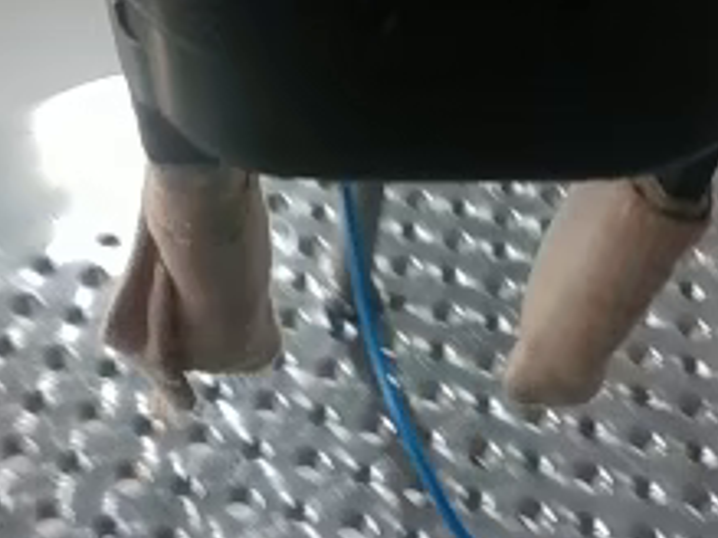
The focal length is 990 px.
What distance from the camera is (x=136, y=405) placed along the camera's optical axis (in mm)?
255

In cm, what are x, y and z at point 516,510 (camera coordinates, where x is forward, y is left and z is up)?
(24.8, -3.9, -6.0)

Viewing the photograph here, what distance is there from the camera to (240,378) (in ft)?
0.862

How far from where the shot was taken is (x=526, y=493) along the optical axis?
0.250 metres

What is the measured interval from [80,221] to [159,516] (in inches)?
3.84

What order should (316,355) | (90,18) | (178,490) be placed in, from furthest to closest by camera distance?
(90,18) > (316,355) > (178,490)

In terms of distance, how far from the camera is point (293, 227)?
0.299m

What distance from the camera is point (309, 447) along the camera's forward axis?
9.93 inches

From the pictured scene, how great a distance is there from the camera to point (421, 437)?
0.257 metres

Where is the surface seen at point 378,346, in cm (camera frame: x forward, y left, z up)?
(27.1, -0.5, -2.1)

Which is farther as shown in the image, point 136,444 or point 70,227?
point 70,227

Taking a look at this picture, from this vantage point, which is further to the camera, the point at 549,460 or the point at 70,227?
the point at 70,227

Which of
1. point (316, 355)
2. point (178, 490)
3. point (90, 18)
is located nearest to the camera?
point (178, 490)

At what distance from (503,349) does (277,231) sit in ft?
0.248

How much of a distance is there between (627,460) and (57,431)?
14.6cm

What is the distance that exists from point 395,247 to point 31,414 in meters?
0.114

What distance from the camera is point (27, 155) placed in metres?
0.305

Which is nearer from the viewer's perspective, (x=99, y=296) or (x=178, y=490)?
(x=178, y=490)

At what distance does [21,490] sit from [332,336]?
8.9cm

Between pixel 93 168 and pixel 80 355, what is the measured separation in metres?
0.069

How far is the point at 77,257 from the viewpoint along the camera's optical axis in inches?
11.11

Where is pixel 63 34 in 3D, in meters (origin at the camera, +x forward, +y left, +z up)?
(0.346, 0.102, 0.081)

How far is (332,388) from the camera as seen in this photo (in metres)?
0.264
